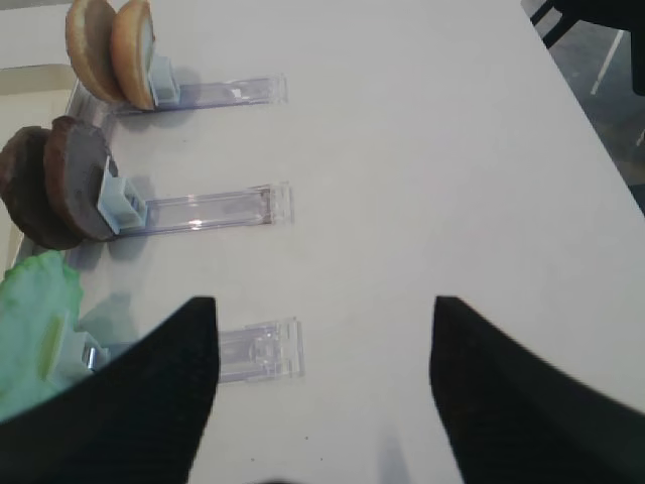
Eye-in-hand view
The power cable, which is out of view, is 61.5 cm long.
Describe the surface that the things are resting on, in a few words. a plain white tabletop
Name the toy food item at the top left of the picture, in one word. bun
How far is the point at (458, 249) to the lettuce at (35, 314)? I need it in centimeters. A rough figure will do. 28 centimeters
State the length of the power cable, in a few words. 61.5 cm
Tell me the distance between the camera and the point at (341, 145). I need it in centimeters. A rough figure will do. 44 centimeters
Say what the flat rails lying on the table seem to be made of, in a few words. clear plastic
